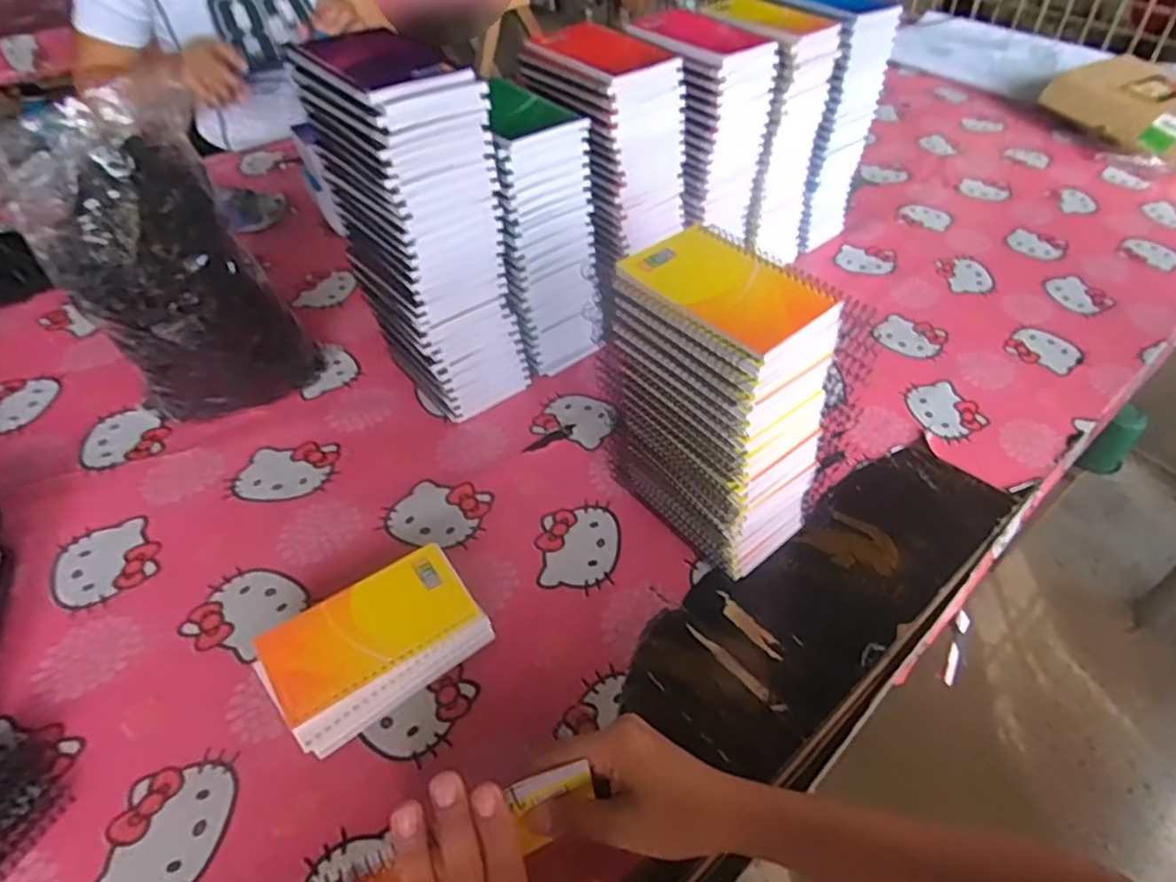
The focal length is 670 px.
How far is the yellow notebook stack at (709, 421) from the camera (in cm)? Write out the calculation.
Endpoints: (727, 239), (730, 573)
Real span ≈ 26.2 cm
Apparent span = √((730 − 727)² + (573 − 239)²) = 334 px
Depth = focal length × real span / apparent span = 670 × 26.2 / 334 = 52.6 cm
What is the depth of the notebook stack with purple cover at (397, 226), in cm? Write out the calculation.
Endpoints: (373, 31), (490, 408)
Real span ≈ 35.9 cm
Apparent span = √((490 − 373)² + (408 − 31)²) = 395 px
Depth = focal length × real span / apparent span = 670 × 35.9 / 395 = 60.9 cm
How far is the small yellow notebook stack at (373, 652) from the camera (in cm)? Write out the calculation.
Endpoints: (276, 709), (462, 583)
Real span ≈ 15.9 cm
Apparent span = √((462 − 276)² + (709 − 583)²) = 225 px
Depth = focal length × real span / apparent span = 670 × 15.9 / 225 = 47.3 cm
